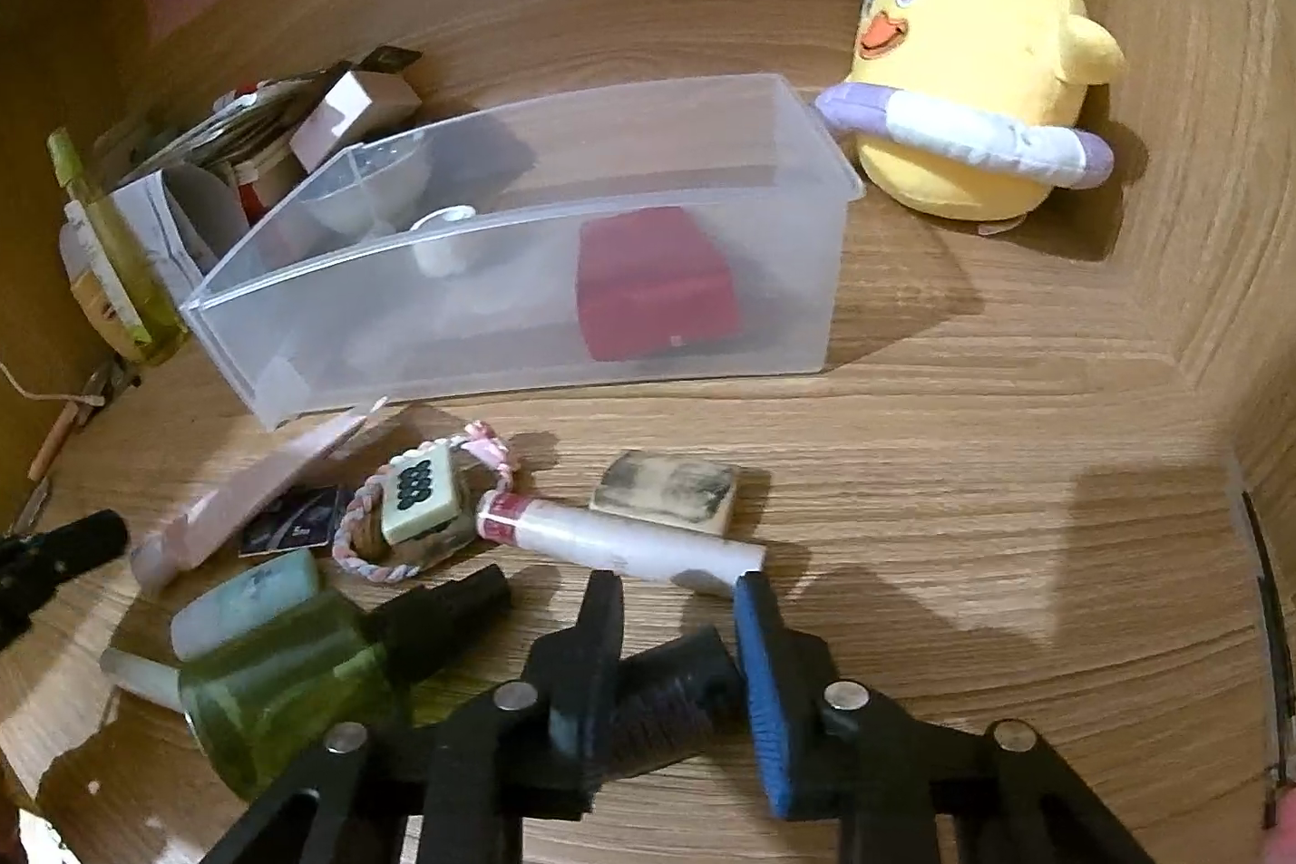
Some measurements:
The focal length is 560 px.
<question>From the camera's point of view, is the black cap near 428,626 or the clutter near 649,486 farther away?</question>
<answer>The clutter.</answer>
